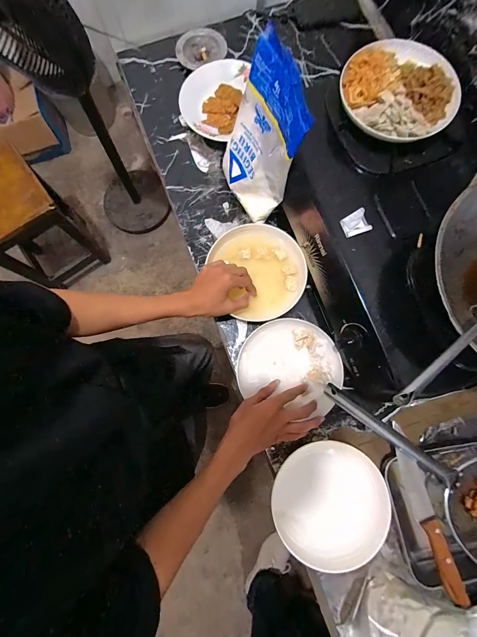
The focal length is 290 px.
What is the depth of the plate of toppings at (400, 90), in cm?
46.2
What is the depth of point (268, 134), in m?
0.44
